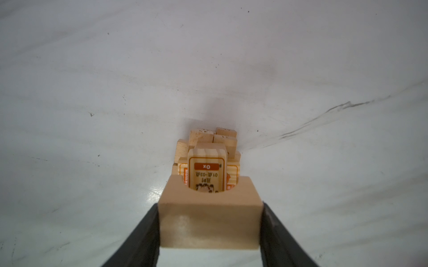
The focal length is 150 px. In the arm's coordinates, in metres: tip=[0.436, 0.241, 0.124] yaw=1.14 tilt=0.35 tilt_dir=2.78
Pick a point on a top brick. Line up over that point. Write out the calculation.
Top brick: pixel (207, 170)
Going straight down, the gripper lands at: (207, 211)
Error right in the image ≈ 0.000 m
Error up in the image ≈ 0.017 m
Image right, in the arm's axes = (cos(yaw), sin(yaw)) = (cos(1.14), sin(1.14)) = (0.418, 0.909)
Image up, in the arm's axes = (-sin(yaw), cos(yaw)) = (-0.909, 0.418)
Move = error right · image right + error up · image up = 0.000 · (0.418, 0.909) + 0.017 · (-0.909, 0.418) = (-0.015, 0.007) m
New position = tip + move = (0.436, 0.241) + (-0.015, 0.007) = (0.421, 0.248) m
Length of the move = √((-0.015)² + 0.007²) = 0.017 m
Already lined up (within 0.02 m)? 0.017 < 0.02, so yes
